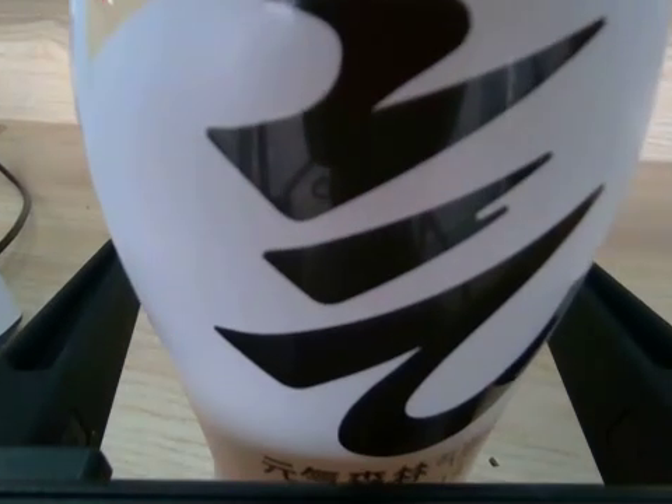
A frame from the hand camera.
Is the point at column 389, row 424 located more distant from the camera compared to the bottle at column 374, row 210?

Yes

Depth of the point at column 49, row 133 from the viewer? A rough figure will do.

46 cm

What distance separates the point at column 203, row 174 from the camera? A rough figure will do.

5 cm

